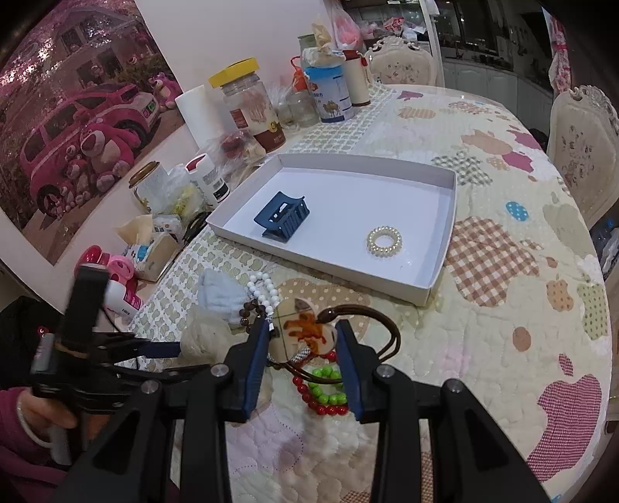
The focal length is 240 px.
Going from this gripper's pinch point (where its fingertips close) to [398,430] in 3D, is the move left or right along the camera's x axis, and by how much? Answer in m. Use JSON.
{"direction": "right", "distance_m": 0.025}

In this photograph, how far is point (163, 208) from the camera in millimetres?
418

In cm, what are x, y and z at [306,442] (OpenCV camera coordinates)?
(0.8, 15.6, 16.5)

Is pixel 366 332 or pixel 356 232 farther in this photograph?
pixel 356 232

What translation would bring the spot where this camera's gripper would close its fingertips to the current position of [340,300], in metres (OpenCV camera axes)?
(0.043, 0.001, 0.114)

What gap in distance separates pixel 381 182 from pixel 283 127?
45.2cm

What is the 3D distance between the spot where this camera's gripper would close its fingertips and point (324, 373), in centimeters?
9.4

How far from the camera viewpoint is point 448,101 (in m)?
0.511

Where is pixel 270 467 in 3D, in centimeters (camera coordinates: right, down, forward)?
(-2.5, 18.4, 15.5)

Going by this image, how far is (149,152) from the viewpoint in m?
0.420

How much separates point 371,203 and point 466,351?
9.00 inches

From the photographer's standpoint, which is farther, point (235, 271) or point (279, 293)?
point (235, 271)

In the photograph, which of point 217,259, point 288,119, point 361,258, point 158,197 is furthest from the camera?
point 288,119

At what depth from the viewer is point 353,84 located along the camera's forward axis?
0.549m

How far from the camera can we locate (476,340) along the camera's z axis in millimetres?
167

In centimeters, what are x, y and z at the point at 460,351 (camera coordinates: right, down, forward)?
(14.8, 7.9, 16.8)

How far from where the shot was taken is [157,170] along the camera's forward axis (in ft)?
1.274

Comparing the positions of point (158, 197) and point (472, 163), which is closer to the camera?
point (472, 163)

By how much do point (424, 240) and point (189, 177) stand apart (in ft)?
1.331

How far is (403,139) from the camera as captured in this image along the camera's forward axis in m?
0.411

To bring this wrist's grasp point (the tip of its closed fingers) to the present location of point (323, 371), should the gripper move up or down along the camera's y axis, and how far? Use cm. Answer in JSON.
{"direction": "down", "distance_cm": 6.0}

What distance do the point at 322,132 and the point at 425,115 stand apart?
11.34 inches

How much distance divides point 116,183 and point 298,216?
404 millimetres

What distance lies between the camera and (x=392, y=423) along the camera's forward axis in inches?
1.96

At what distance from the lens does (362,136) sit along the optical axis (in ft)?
1.514

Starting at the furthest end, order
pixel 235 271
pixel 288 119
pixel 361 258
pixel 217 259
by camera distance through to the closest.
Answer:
pixel 288 119 → pixel 217 259 → pixel 235 271 → pixel 361 258

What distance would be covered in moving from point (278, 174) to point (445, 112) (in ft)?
1.668
